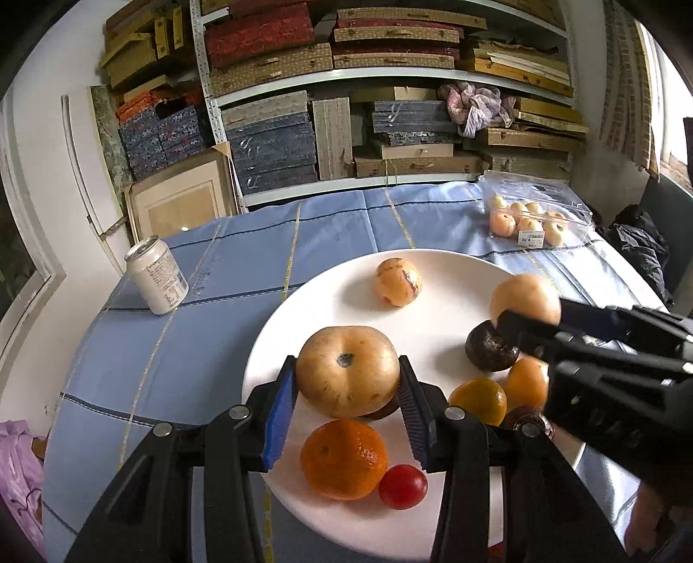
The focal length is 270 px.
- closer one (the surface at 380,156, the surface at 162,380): The surface at 162,380.
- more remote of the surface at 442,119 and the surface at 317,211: The surface at 442,119.
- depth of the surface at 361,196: 18 inches.
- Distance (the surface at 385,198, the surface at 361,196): 2 inches.
